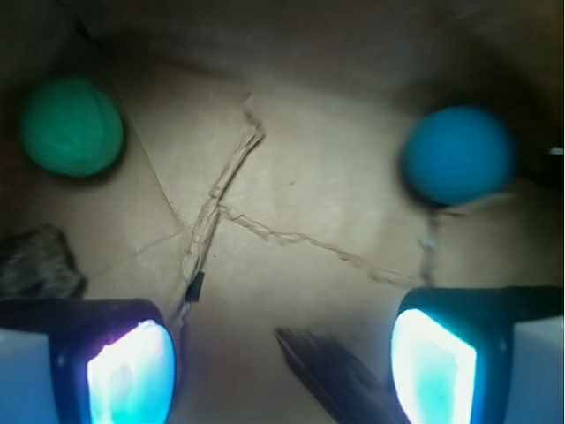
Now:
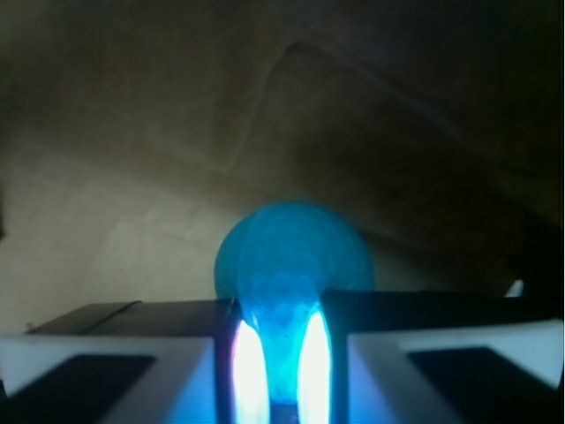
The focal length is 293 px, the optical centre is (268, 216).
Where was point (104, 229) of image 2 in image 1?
[325, 126]
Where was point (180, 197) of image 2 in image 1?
[365, 105]
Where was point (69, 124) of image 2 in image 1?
[294, 64]
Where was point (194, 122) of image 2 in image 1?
[380, 58]
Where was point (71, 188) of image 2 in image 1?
[300, 104]
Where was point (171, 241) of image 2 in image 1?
[364, 131]
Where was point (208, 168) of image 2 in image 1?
[384, 86]
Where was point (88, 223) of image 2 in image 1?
[315, 124]
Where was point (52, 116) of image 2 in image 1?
[283, 59]
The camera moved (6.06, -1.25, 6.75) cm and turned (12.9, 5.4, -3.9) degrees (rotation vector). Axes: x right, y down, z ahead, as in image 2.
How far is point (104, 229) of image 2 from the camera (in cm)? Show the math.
In image 1: (325, 126)
Lens distortion: small
Without the rotation = (325, 126) rotated by (-12.9, -5.4, 3.9) degrees = (298, 198)
Parallax in x = 298 − 104 = 194 px
Pixels from centre = 298 − 268 = 30 px
Depth = (focal length × move right − pixels from centre × move ahead) / parallax = (293 × 6.06 − 30 × 6.75) / 194 = (1775.58 − 202.5) / 194 = 1573.08 / 194 = 8.1 cm
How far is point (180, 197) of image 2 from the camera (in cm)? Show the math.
In image 1: (365, 105)
Lens distortion: small
Without the rotation = (365, 105) rotated by (-12.9, -5.4, 3.9) degrees = (335, 183)
Parallax in x = 335 − 180 = 155 px
Pixels from centre = 335 − 268 = 67 px
Depth = (focal length × move right − pixels from centre × move ahead) / parallax = (293 × 6.06 − 67 × 6.75) / 155 = (1775.58 − 452.25) / 155 = 1323.33 / 155 = 8.5 cm
